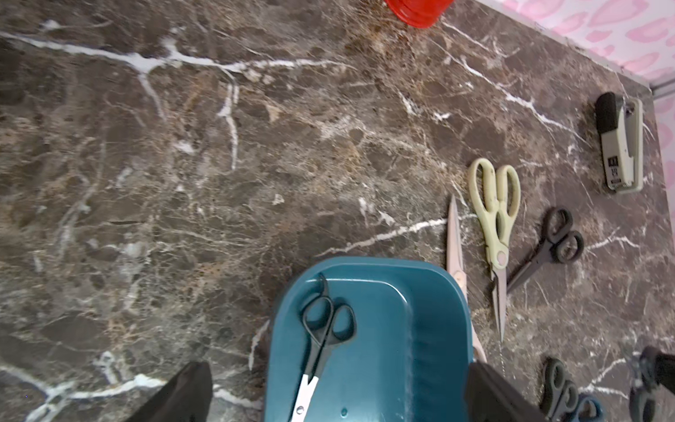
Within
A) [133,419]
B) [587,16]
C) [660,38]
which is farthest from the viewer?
[660,38]

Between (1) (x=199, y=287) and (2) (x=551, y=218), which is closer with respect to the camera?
(1) (x=199, y=287)

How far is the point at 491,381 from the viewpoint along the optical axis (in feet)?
0.279

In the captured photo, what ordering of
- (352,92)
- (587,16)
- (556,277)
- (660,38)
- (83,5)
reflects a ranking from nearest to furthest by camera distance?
(83,5), (352,92), (556,277), (587,16), (660,38)

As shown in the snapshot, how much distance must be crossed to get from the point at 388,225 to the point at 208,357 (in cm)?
19.0

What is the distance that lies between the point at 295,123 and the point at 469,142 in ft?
0.721

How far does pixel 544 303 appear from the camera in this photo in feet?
1.265

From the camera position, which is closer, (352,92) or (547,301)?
(352,92)

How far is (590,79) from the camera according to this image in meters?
0.504

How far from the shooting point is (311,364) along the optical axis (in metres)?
0.247

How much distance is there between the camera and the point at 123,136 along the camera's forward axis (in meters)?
0.220

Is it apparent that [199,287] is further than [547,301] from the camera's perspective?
No

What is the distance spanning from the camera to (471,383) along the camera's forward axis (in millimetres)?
95

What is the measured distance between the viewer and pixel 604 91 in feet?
1.704

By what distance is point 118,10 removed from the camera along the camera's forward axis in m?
0.230

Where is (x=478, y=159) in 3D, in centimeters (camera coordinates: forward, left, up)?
(35.8, -16.8, 5.8)

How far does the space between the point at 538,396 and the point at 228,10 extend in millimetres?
513

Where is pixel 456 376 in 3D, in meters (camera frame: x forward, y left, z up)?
(0.247, -0.098, -0.126)

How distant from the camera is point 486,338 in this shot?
1.111ft

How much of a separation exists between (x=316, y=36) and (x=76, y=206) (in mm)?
244

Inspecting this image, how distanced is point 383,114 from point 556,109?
315 mm

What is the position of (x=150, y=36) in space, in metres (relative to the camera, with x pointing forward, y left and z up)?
(0.236, 0.148, 0.129)

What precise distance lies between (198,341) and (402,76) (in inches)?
12.32
